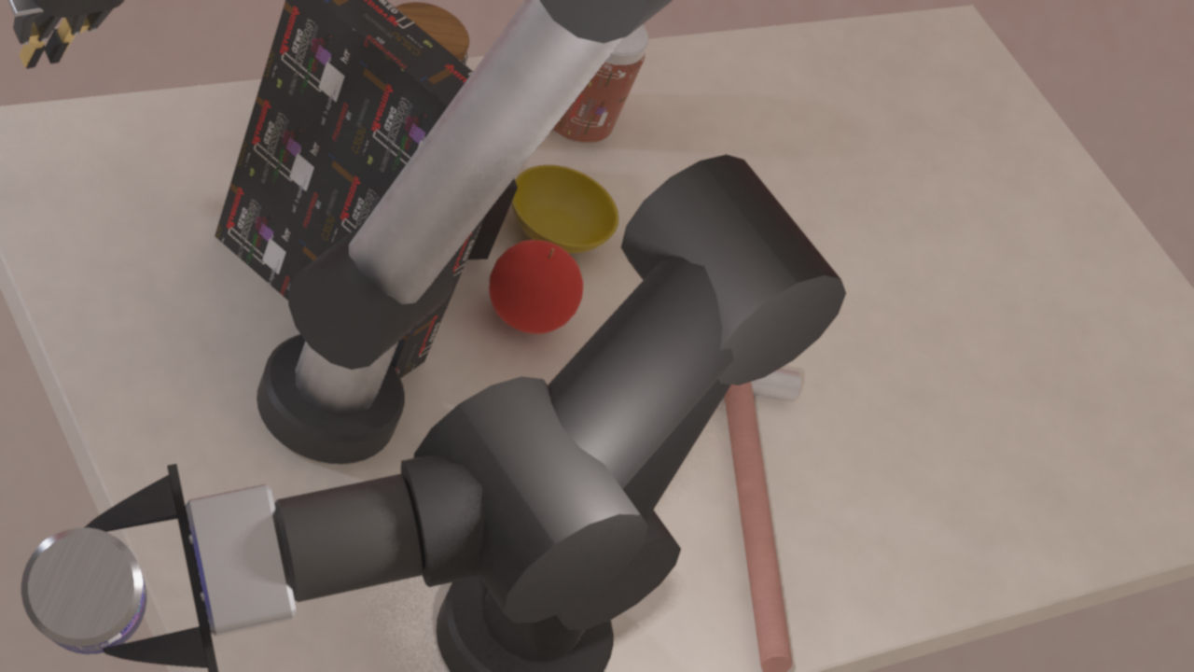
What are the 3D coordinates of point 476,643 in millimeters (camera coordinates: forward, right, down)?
(1738, -89, 226)

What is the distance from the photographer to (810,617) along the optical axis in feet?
6.259

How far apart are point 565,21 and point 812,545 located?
0.630 meters

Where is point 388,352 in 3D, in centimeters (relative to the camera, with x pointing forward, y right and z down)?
(180.7, -16.0, 1.2)

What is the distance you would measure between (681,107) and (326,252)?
617 mm

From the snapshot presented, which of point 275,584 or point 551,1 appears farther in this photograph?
point 551,1

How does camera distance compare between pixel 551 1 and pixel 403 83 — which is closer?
pixel 551 1

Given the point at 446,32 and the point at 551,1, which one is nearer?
the point at 551,1

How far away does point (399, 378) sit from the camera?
1.891 m

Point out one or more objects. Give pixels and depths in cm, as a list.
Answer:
- can (84,590): 130.9 cm
- hammer (760,513): 193.0 cm

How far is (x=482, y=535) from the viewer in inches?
54.22

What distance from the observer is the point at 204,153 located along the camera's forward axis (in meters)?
2.036

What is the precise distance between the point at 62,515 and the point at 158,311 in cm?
102.2

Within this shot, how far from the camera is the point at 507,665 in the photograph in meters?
1.734

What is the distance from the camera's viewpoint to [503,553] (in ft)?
4.483

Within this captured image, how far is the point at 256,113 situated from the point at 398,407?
0.848ft

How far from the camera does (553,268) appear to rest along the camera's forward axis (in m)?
1.974

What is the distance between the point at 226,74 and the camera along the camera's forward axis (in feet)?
11.361
